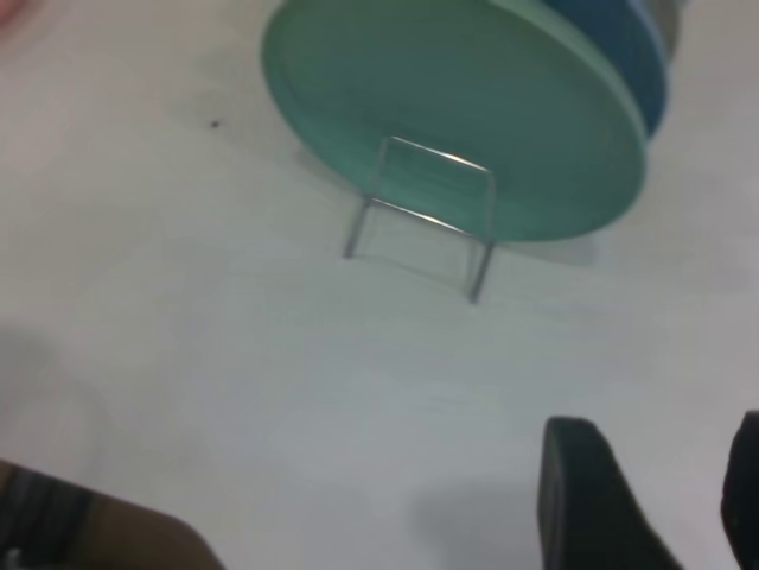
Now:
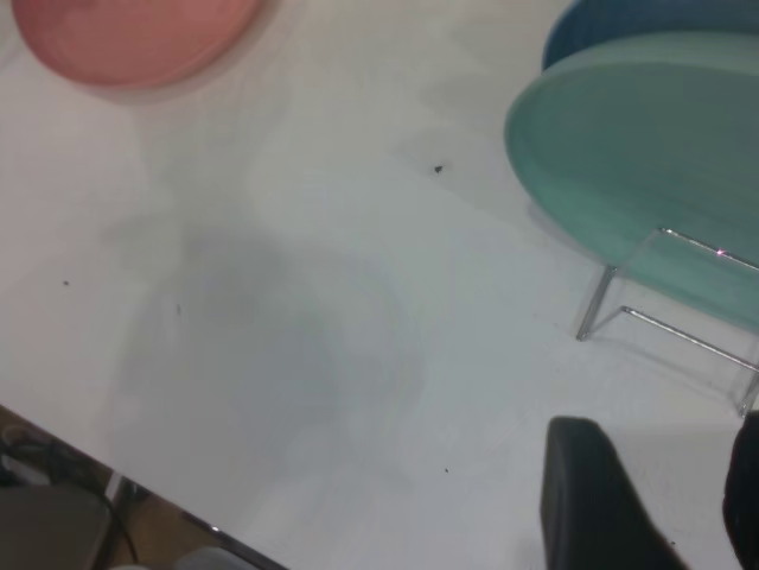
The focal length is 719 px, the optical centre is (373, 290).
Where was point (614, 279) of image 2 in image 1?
[370, 208]
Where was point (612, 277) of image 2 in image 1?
[368, 206]
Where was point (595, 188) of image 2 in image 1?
[343, 118]
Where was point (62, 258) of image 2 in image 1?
out of view
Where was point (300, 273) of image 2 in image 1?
[88, 223]
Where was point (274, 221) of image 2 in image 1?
[58, 177]
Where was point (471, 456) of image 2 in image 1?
[261, 366]
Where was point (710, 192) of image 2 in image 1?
[425, 109]
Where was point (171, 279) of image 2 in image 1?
out of view
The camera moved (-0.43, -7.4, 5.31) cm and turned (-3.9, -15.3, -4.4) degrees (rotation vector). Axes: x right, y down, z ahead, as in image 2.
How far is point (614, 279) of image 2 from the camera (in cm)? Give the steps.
In image 1: (370, 208)
Lens distortion: small
Corrected for the turn = (370, 208) rotated by (3.9, 15.3, 4.4) degrees = (576, 161)
Parallax in y = 161 - 279 = -118 px
Pixels from centre = 161 - 290 = -129 px
Depth = (focal length * move down - pixels from centre * move ahead) / parallax = (719 * (-7.4) - (-129) * 5.31) / (-118) = (-5320.6 - (-684.99)) / (-118) = -4635.61 / (-118) = 39.3 cm
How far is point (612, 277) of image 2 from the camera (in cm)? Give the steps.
In image 1: (368, 206)
Lens distortion: small
Corrected for the turn = (368, 206) rotated by (3.9, 15.3, 4.4) degrees = (574, 159)
Parallax in y = 159 - 277 = -118 px
Pixels from centre = 159 - 290 = -131 px
Depth = (focal length * move down - pixels from centre * move ahead) / parallax = (719 * (-7.4) - (-131) * 5.31) / (-118) = (-5320.6 - (-695.61)) / (-118) = -4624.99 / (-118) = 39.2 cm
